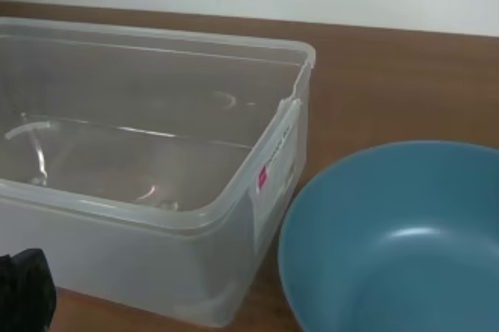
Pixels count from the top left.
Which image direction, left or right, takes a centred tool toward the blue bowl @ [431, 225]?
right

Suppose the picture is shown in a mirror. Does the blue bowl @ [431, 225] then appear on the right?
no

